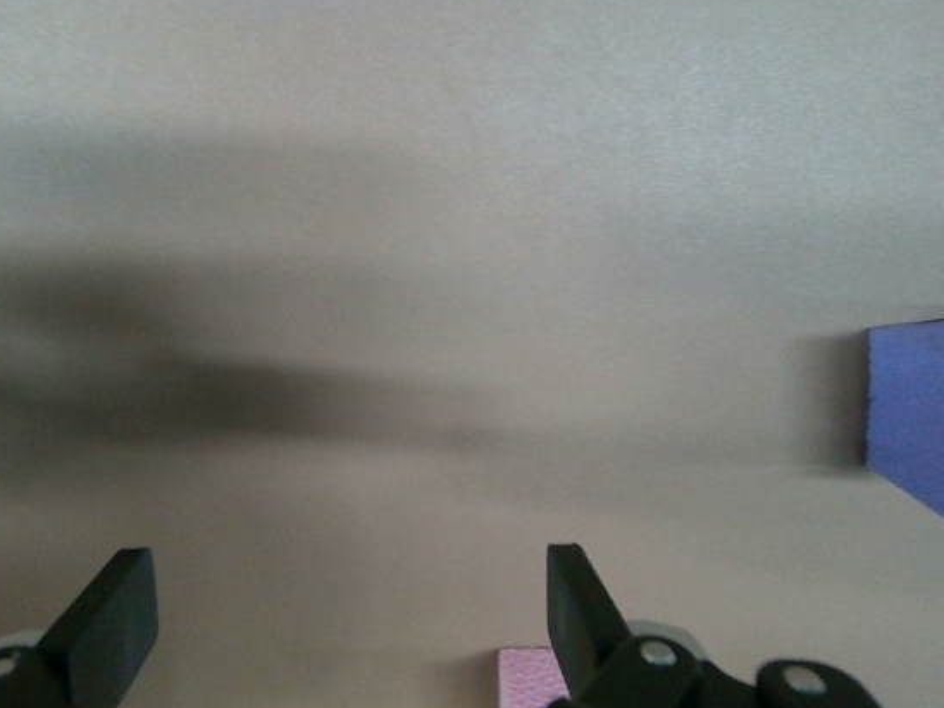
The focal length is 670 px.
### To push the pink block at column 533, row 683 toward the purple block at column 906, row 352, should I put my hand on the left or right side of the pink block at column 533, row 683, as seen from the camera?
Left

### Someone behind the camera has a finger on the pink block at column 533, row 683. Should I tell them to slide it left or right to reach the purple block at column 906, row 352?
Right

